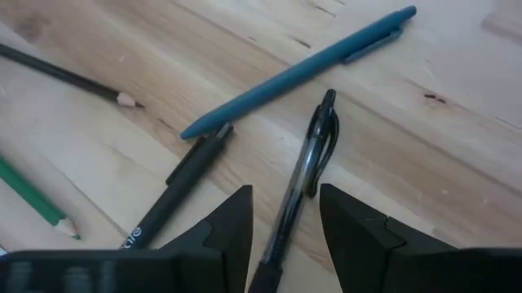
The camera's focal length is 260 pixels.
Q1. Panning which way, right or left, would be a mistake if you want the blue pen located at (x=381, y=32) centred in the shot?
A1. left

Q2. Suppose a toss meant for the black pen located at (x=201, y=155) hit the dark pen located at (x=320, y=142) instead. Did it go wide to the right or left of the target, as seen by the camera?
A2. right

Q3. Taking x as the pixel column, increasing rightward, which object would argmin over x return: the black pen located at (x=201, y=155) or the blue pen located at (x=381, y=32)?
A3. the black pen

